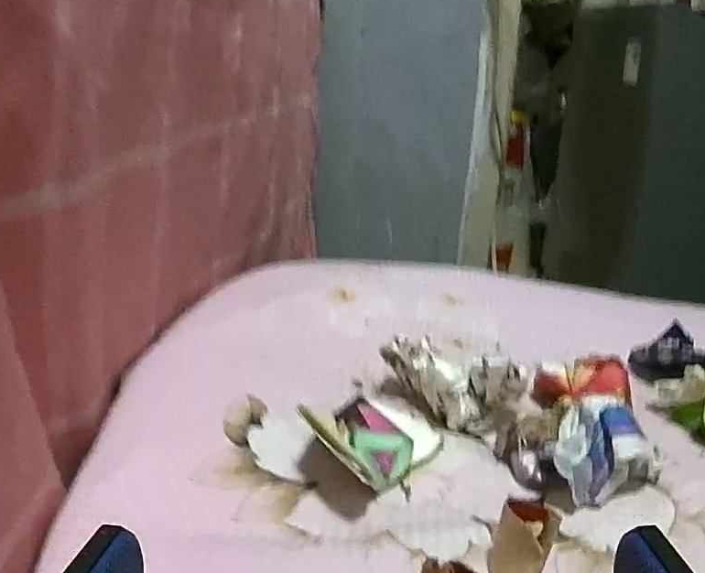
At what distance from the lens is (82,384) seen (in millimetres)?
237

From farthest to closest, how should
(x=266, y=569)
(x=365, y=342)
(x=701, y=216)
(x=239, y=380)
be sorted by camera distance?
(x=701, y=216) → (x=365, y=342) → (x=239, y=380) → (x=266, y=569)

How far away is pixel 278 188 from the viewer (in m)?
0.52

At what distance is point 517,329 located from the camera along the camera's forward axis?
12.81 inches

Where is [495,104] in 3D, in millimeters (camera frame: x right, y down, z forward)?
(185, -245, 701)

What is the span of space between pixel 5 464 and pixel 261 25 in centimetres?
35.6

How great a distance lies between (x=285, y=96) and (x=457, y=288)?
0.26 metres

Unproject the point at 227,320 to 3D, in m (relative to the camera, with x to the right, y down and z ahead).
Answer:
(-0.069, 0.018, 0.307)

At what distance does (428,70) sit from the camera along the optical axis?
2.249 ft

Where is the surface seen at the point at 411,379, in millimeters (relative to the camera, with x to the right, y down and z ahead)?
(26, 41, 243)

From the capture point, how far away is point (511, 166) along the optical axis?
5.251 ft

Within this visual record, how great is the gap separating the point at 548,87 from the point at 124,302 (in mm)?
1598

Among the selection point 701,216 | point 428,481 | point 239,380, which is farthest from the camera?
point 701,216

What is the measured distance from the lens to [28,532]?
0.17 meters

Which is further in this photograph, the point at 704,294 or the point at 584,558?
the point at 704,294

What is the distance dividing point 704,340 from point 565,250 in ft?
3.92

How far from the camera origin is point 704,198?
1036 millimetres

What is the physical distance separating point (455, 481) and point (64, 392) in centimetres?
16.9

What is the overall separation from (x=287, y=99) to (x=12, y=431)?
1.346ft

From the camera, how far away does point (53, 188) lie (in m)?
0.19

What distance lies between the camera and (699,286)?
1.12m

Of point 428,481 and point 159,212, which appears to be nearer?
point 428,481

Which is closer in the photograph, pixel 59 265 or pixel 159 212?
pixel 59 265
